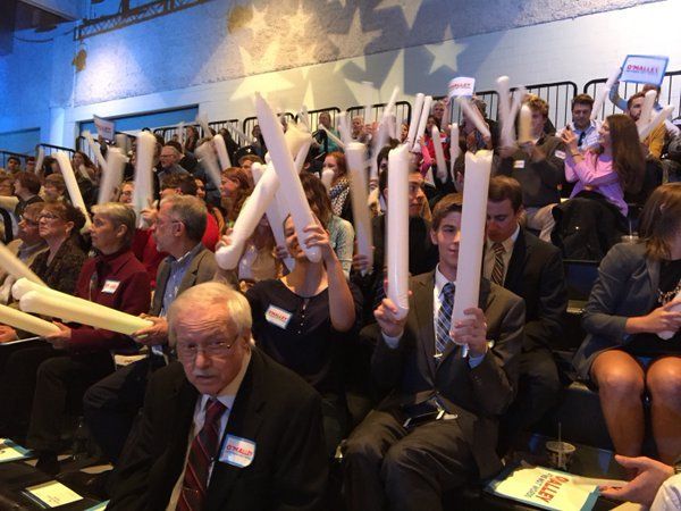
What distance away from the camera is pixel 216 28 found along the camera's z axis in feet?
42.9

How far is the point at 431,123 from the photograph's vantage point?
265 inches

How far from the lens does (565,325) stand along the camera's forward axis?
2645 mm

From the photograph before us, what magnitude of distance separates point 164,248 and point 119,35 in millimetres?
14038

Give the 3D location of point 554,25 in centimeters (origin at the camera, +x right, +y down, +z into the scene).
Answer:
(327, -352, 876)

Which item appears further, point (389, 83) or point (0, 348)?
point (389, 83)

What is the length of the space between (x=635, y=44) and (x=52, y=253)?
7.95m

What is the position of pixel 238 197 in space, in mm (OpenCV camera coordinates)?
(-671, -386, 3779)

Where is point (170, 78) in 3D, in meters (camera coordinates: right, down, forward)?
(-4.14, -4.30, 13.95)

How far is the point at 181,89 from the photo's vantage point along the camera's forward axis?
13727 mm

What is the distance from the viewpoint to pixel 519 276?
8.52 feet

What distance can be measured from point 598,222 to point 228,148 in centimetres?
560

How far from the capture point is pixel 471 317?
1596 mm

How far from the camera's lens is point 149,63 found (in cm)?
1432

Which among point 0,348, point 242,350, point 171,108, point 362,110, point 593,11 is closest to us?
point 242,350

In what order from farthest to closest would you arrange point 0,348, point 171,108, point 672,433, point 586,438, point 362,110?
point 171,108
point 362,110
point 0,348
point 586,438
point 672,433

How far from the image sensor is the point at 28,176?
6.40m

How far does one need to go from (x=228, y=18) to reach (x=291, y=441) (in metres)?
12.9

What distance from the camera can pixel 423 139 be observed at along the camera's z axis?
617 cm

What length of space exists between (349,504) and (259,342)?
777 mm

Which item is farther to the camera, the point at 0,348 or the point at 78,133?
the point at 78,133

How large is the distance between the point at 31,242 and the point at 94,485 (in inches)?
78.0

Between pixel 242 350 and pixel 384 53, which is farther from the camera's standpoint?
pixel 384 53
